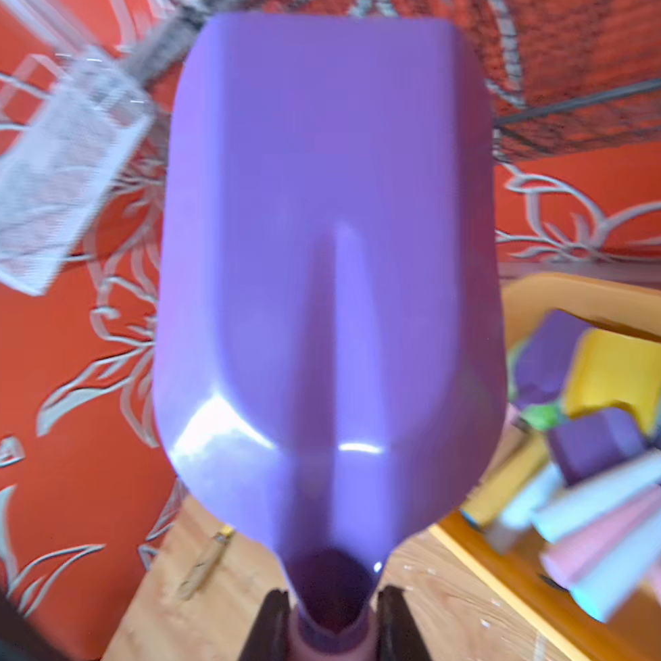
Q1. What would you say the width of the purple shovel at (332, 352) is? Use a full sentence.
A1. The real-world width of the purple shovel at (332, 352) is close to 5.9 centimetres.

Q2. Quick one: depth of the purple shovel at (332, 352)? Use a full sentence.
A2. The purple shovel at (332, 352) appears at a camera distance of 6.9 centimetres.

